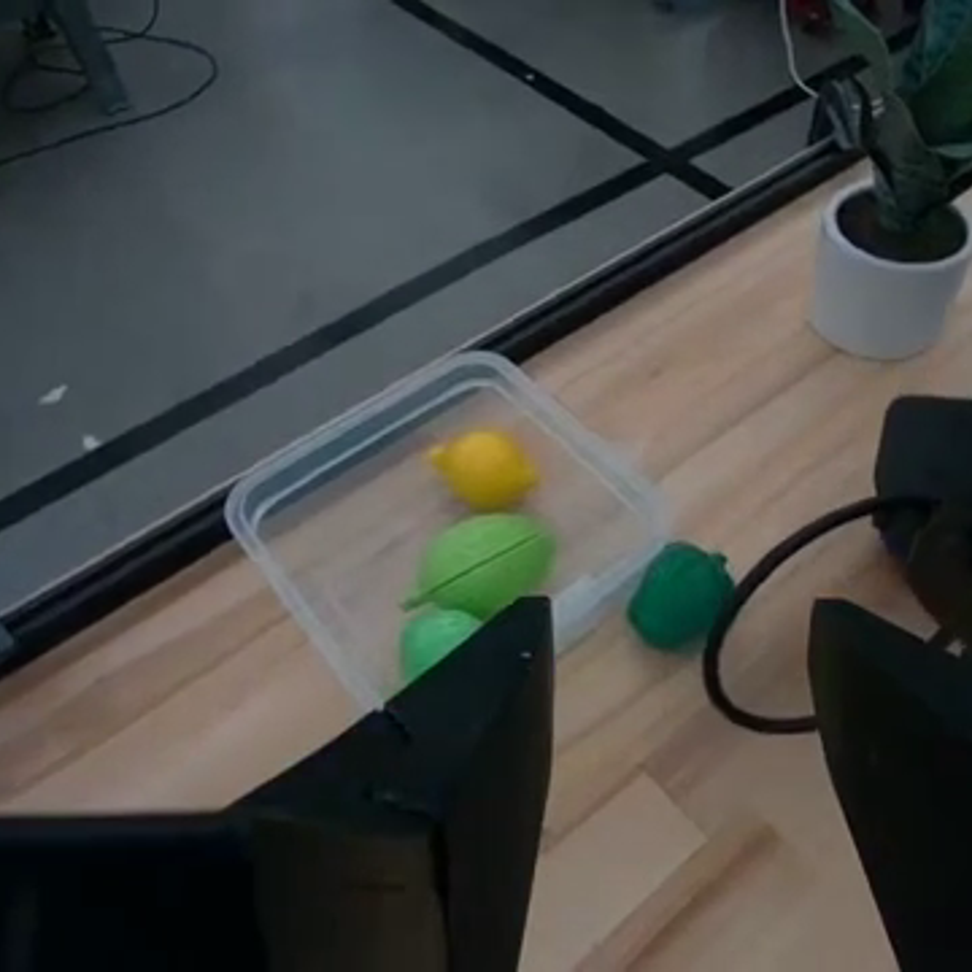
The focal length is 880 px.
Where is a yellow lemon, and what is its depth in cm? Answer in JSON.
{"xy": [481, 460], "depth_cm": 48.1}
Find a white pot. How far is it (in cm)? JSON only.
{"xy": [878, 298], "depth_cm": 54.4}
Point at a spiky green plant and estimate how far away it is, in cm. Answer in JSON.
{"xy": [962, 93], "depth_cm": 46.0}
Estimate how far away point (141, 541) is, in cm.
47.7
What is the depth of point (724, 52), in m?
2.647
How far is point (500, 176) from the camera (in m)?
2.239
